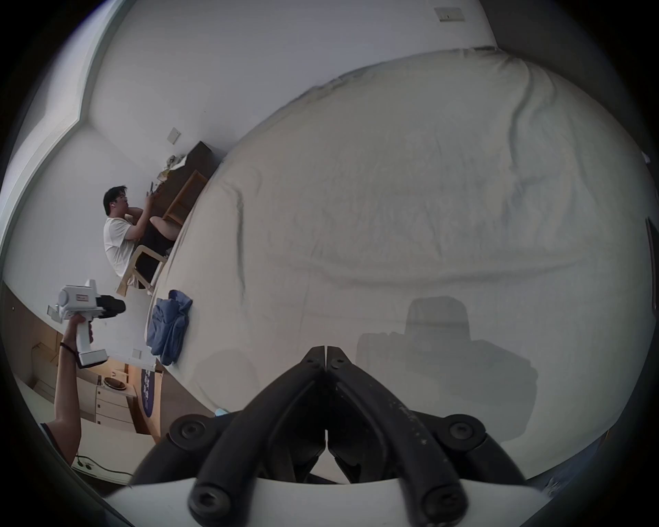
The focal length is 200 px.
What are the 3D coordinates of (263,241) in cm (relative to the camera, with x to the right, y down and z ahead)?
(-11.5, -4.0, 32.2)

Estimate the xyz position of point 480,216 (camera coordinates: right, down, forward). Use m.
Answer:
(0.154, -0.049, 0.158)

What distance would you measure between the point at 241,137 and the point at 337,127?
4.157ft

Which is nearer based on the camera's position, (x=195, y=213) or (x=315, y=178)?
(x=315, y=178)

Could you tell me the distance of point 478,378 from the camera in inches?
4.18

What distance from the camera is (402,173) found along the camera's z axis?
0.769 feet

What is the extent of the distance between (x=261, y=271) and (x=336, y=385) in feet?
0.801

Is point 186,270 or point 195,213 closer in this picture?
point 186,270

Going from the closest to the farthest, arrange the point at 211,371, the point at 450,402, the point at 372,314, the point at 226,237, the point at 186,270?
the point at 450,402
the point at 372,314
the point at 211,371
the point at 226,237
the point at 186,270

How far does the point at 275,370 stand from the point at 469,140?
40.8 cm

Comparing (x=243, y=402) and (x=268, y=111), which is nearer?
(x=243, y=402)

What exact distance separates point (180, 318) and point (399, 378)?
468mm

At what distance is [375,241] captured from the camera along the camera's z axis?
0.691 ft

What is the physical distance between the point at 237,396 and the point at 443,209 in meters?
0.350

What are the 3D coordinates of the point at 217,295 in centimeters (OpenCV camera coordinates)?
(-21.4, 6.0, 33.1)

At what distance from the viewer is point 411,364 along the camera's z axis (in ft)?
0.461

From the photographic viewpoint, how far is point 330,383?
0.079 metres

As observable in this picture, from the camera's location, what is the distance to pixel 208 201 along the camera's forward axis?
708 millimetres

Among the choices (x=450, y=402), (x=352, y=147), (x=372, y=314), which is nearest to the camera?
(x=450, y=402)

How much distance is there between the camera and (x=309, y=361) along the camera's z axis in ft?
0.287

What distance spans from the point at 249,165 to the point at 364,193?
55.8 centimetres

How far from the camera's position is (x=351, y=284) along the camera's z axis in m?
0.202

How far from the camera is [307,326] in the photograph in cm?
20.7
